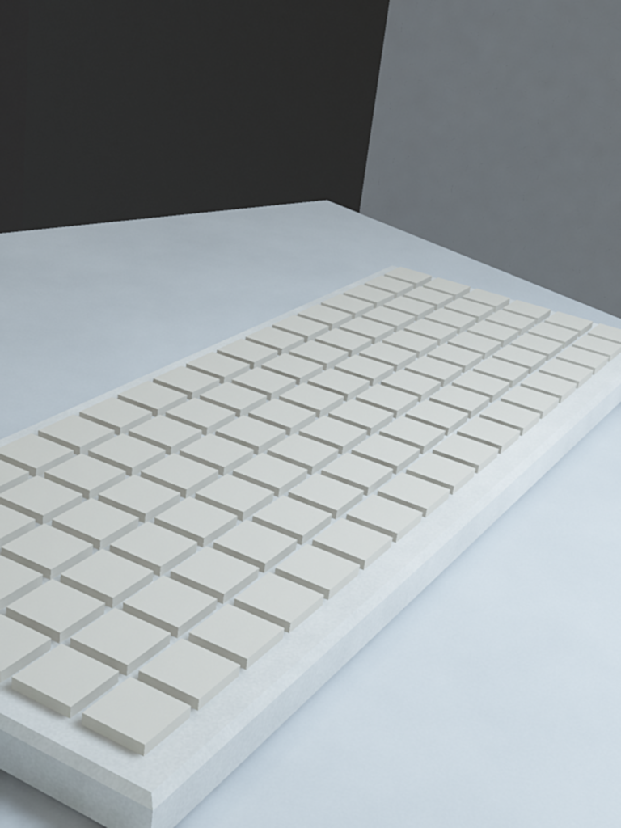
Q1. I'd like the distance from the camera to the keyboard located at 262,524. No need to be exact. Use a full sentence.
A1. From where the picture was taken, the keyboard located at 262,524 is about 35 cm away.

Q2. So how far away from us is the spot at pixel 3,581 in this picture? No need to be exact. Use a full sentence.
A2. The camera sees the spot at pixel 3,581 at a depth of 30 cm.

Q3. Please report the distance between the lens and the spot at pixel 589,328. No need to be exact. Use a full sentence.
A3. The estimated depth of the spot at pixel 589,328 from the camera is 54 cm.

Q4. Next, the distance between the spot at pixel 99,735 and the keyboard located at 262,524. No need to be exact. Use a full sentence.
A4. Measured point to point, the spot at pixel 99,735 and the keyboard located at 262,524 are 10 cm apart.

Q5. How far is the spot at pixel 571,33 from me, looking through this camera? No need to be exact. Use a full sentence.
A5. Measured from the camera, the spot at pixel 571,33 is 253 cm away.

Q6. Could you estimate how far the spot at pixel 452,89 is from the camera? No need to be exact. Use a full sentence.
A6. The spot at pixel 452,89 lies at roughly 256 cm from the camera.

